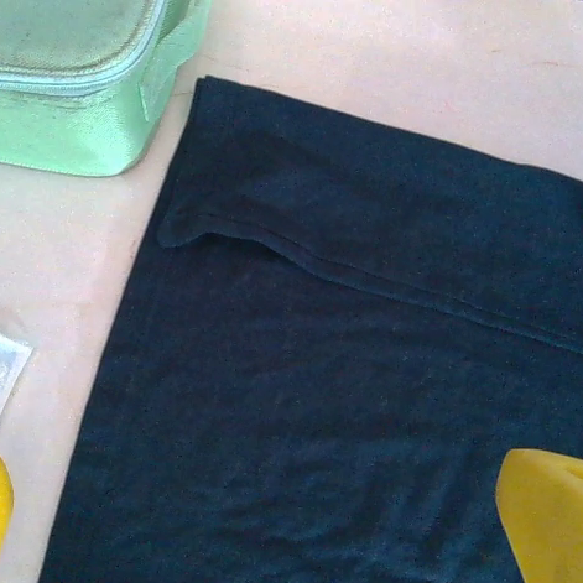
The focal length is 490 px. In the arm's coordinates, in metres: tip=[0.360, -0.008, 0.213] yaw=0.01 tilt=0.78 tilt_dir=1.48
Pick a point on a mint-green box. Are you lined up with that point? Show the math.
Mint-green box: at (9, 74)
Spot straight below the gripper: (220, 465)
Gap right in the picture ≈ -0.109 m
Gap up in the picture ≈ 0.185 m
Picture right, in the arm's axes = (cos(yaw), sin(yaw)) = (cos(0.01), sin(0.01)) = (1.000, 0.010)
Picture up, in the arm's axes = (-sin(yaw), cos(yaw)) = (-0.010, 1.000)
Move = gap right · picture right + gap up · picture up = -0.109 · (1.000, 0.010) + 0.185 · (-0.010, 1.000) = (-0.111, 0.184) m
Goal = tip + move = (0.360, -0.008) + (-0.111, 0.184) = (0.249, 0.176) m
Length of the move = √((-0.111)² + 0.184²) = 0.215 m
Lined up (within 0.02 m)? 0.215 ≥ 0.02, so no
